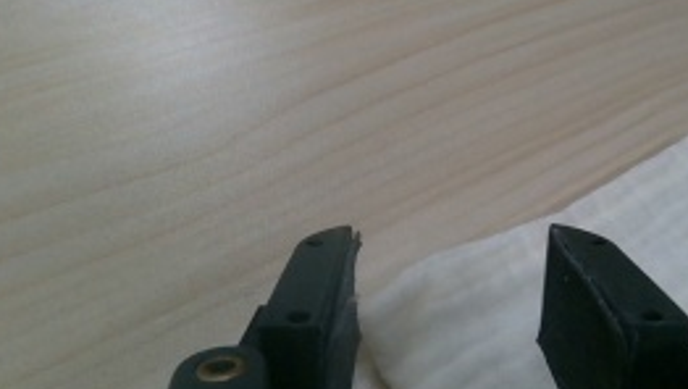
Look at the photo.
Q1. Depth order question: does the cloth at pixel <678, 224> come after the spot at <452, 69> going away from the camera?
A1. no

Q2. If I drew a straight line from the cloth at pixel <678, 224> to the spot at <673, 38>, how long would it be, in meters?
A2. 0.097 meters

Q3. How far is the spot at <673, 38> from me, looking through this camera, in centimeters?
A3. 21.4 centimeters

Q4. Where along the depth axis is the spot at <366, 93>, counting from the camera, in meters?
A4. 0.172 meters

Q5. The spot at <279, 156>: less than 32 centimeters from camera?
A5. yes

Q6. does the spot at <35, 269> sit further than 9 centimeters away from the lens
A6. yes

